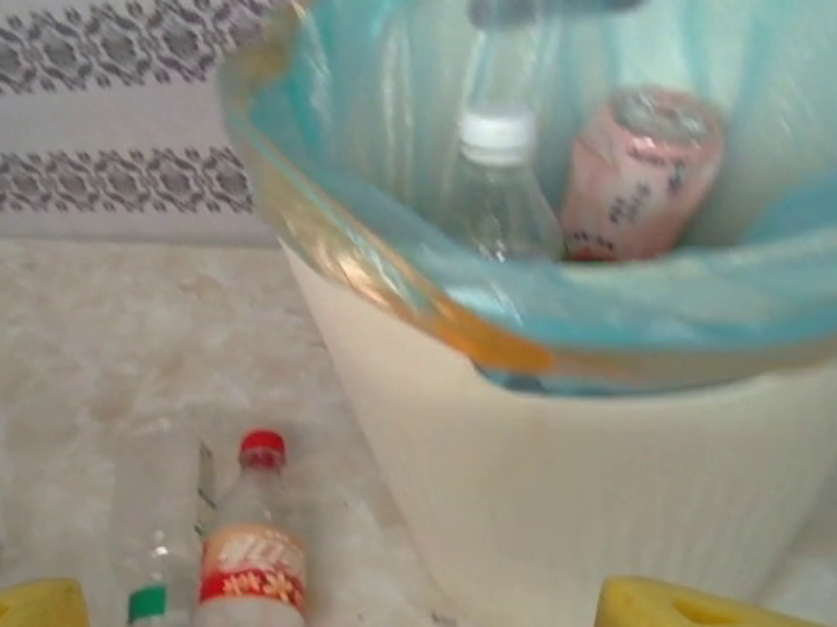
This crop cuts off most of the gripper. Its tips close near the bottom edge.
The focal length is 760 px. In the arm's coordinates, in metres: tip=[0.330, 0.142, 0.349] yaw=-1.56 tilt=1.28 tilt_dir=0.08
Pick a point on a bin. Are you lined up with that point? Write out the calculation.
Bin: pixel (586, 476)
Spot straight below the gripper: below the image
Gap right in the image ≈ 0.054 m
Gap up in the image ≈ 0.106 m
Image right, in the arm's axes = (cos(yaw), sin(yaw)) = (cos(-1.56), sin(-1.56)) = (0.011, -1.000)
Image up, in the arm's axes = (-sin(yaw), cos(yaw)) = (1.000, 0.011)
Move = gap right · image right + gap up · image up = 0.054 · (0.011, -1.000) + 0.106 · (1.000, 0.011) = (0.107, -0.053) m
Goal = tip + move = (0.330, 0.142) + (0.107, -0.053) = (0.437, 0.089) m
Length of the move = √(0.107² + (-0.053)²) = 0.119 m
Lined up (within 0.02 m)? 0.119 ≥ 0.02, so no
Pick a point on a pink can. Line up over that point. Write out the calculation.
Pink can: pixel (640, 169)
Spot straight below the gripper: below the image
Gap right in the image ≈ 0.120 m
Gap up in the image ≈ 0.271 m
Image right, in the arm's axes = (cos(yaw), sin(yaw)) = (cos(-1.56), sin(-1.56)) = (0.011, -1.000)
Image up, in the arm's axes = (-sin(yaw), cos(yaw)) = (1.000, 0.011)
Move = gap right · image right + gap up · image up = 0.120 · (0.011, -1.000) + 0.271 · (1.000, 0.011) = (0.272, -0.117) m
Goal = tip + move = (0.330, 0.142) + (0.272, -0.117) = (0.602, 0.025) m
Length of the move = √(0.272² + (-0.117)²) = 0.296 m
Lined up before moving (within 0.02 m)? 0.296 ≥ 0.02, so no
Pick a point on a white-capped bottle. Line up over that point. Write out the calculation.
White-capped bottle: pixel (496, 169)
Spot straight below the gripper: below the image
Gap right in the image ≈ 0.049 m
Gap up in the image ≈ 0.234 m
Image right, in the arm's axes = (cos(yaw), sin(yaw)) = (cos(-1.56), sin(-1.56)) = (0.011, -1.000)
Image up, in the arm's axes = (-sin(yaw), cos(yaw)) = (1.000, 0.011)
Move = gap right · image right + gap up · image up = 0.049 · (0.011, -1.000) + 0.234 · (1.000, 0.011) = (0.235, -0.046) m
Goal = tip + move = (0.330, 0.142) + (0.235, -0.046) = (0.565, 0.096) m
Length of the move = √(0.235² + (-0.046)²) = 0.239 m
Lined up before moving (within 0.02 m)? 0.239 ≥ 0.02, so no
